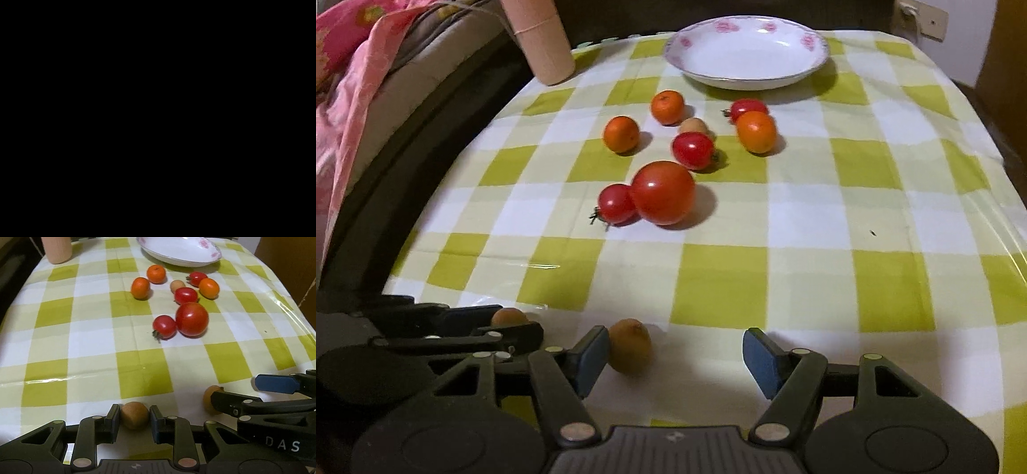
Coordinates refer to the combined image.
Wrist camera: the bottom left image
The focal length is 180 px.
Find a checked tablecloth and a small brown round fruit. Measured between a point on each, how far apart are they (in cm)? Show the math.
Checked tablecloth: pixel (88, 341), depth ≈ 21.3 cm
Small brown round fruit: pixel (135, 418), depth ≈ 14.7 cm
Offset in the image plane ≈ 9.5 cm
Depth offset = 21.3 - 14.7 = 6.6 cm
Total distance = √(offset in the image plane² + depth offset²) = √(9.5² + 6.6²) = 11.6 cm
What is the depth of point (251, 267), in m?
0.329
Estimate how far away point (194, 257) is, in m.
0.319
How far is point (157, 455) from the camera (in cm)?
15.4
